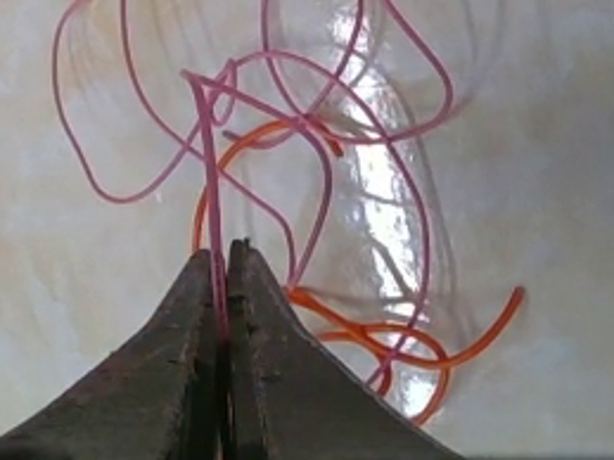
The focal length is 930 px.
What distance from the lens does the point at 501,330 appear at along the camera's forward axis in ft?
0.609

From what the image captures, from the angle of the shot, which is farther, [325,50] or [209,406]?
[325,50]

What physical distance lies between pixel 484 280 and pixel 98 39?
112mm

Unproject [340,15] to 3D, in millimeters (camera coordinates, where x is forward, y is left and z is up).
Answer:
(185, -7, 43)

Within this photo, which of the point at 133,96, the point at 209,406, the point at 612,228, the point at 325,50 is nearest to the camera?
the point at 209,406

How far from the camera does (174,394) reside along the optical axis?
0.089 m

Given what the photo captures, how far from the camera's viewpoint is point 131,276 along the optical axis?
0.244 metres

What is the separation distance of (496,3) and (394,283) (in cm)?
6.2

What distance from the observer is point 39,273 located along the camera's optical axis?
26.7 cm

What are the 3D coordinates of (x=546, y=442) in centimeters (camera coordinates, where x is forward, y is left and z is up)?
(18.7, -4.6, -4.1)

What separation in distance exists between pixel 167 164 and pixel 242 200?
2.4cm

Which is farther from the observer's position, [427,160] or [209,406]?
[427,160]

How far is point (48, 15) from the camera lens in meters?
0.235

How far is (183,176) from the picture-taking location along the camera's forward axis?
22.3 cm

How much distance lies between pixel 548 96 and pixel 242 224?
80 mm

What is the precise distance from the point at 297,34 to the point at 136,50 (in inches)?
1.89

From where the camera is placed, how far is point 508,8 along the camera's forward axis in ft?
0.541

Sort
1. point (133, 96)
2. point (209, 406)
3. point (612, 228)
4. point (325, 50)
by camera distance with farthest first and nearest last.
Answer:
point (133, 96), point (325, 50), point (612, 228), point (209, 406)

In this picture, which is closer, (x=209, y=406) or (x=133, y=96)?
(x=209, y=406)

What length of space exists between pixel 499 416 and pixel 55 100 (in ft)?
0.449

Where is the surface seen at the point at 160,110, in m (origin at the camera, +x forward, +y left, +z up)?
(0.222, 0.036, 0.029)

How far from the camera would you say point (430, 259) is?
0.623ft

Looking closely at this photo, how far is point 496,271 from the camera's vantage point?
0.182 m
